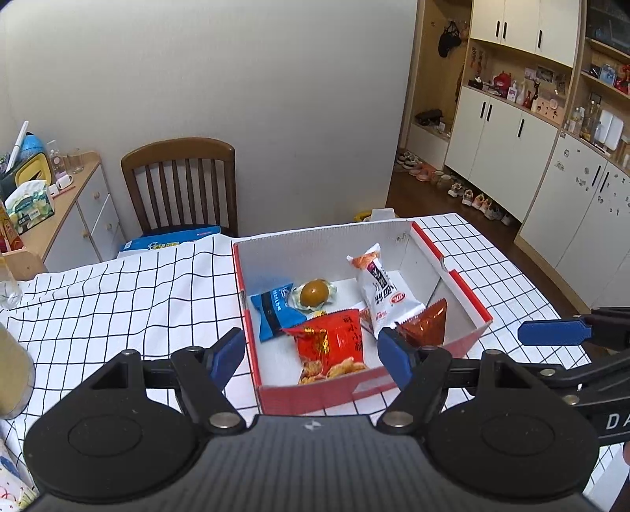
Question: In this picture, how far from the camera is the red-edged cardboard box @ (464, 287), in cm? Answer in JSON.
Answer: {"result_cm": 34.2}

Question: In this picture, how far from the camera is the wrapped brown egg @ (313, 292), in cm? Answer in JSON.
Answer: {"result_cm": 42.5}

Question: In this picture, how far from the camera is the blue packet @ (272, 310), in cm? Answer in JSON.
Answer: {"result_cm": 38.7}

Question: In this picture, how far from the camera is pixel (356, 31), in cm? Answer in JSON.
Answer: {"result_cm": 85.9}

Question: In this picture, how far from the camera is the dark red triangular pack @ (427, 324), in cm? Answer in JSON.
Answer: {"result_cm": 32.9}

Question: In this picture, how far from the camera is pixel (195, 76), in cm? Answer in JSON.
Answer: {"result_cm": 80.6}

